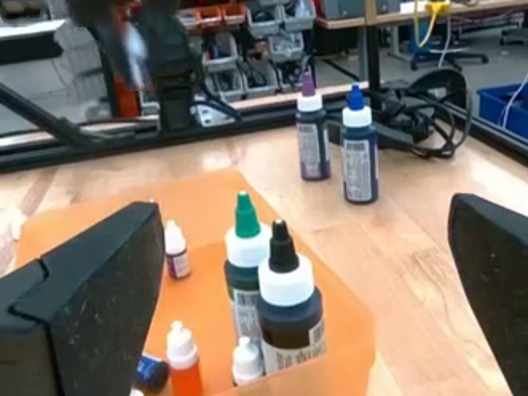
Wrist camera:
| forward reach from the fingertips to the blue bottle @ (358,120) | 36.6 cm |
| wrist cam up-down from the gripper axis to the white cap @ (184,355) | down 17.5 cm |
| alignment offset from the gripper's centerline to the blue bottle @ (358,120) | right 8.3 cm / down 11.3 cm |
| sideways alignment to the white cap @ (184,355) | left 5.4 cm |
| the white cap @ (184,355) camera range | 30.1 cm |
